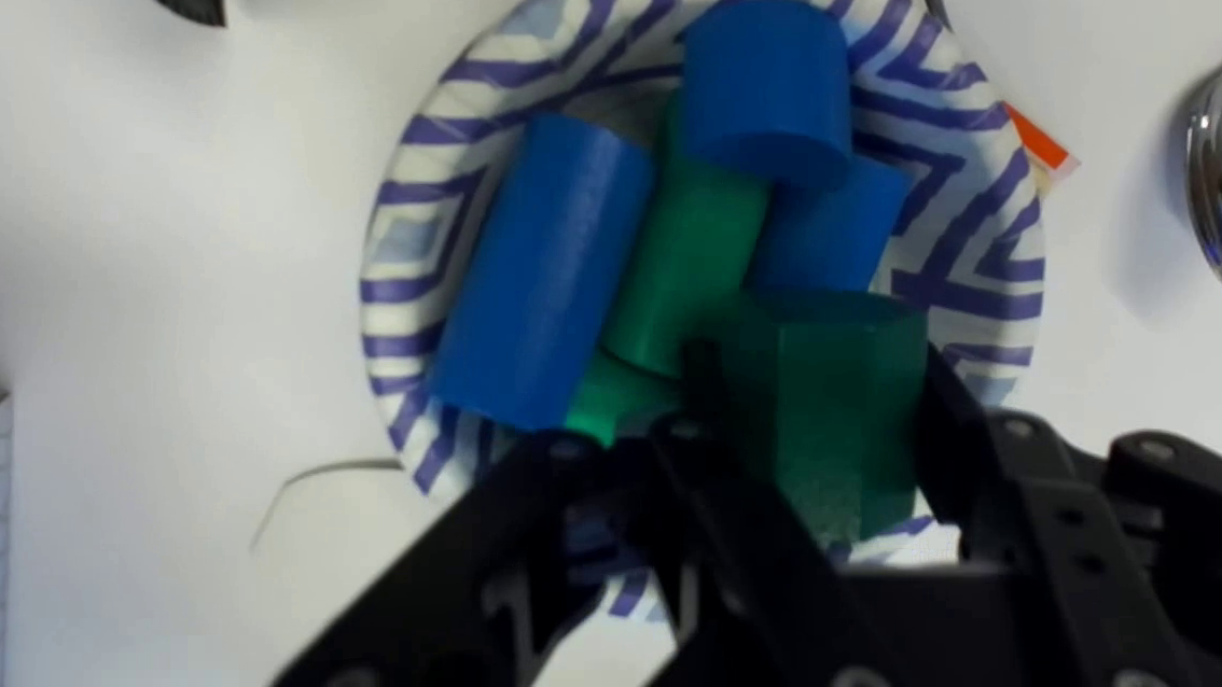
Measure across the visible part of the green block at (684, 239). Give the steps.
Real span ≈ 2.4 cm
Edge pixels: (642, 227), (750, 258)
Span in the image = √((750 - 642)² + (258 - 227)²) = 112 px
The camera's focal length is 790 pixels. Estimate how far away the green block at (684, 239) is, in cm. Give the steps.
Distance = focal length · real span / span in the image = 790 · 2.4 / 112 = 16.9 cm
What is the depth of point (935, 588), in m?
0.094
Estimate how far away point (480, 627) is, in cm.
8.7
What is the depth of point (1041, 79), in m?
0.211
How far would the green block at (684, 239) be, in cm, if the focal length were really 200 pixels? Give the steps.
Distance = focal length · real span / span in the image = 200 · 2.4 / 112 = 4.3 cm
